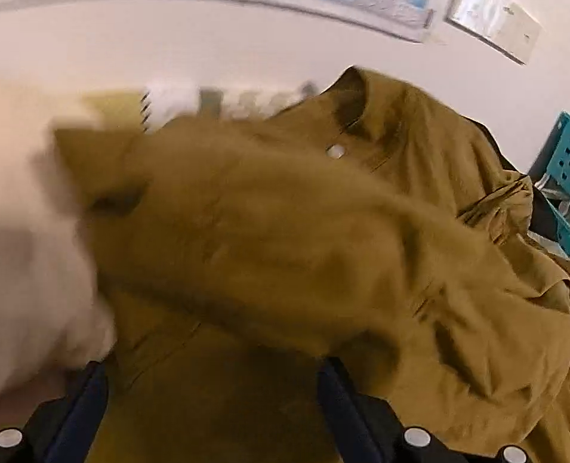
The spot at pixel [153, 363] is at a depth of 15.1 centimeters.
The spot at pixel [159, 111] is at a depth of 30.5 centimeters.
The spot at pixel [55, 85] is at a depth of 25.3 centimeters.
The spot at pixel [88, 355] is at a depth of 13.7 centimeters.
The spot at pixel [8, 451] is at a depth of 5.0 centimeters.
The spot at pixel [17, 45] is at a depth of 21.0 centimeters.
